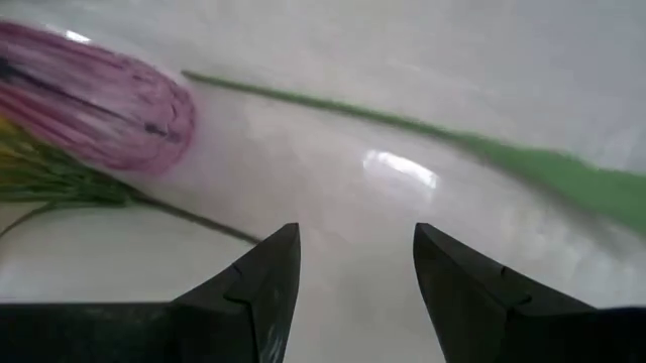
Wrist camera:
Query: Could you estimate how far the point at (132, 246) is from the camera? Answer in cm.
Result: It's roughly 21.3 centimeters from the lens.
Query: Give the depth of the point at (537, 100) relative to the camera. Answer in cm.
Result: It's 15.2 centimeters away.
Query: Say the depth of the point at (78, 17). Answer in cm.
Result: The camera is 27.8 centimeters from the point at (78, 17).
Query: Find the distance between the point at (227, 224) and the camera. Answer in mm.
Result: Roughly 193 millimeters.
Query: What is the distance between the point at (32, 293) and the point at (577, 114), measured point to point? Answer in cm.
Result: I get 35.5 centimeters.
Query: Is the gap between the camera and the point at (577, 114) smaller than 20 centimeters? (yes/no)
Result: Yes
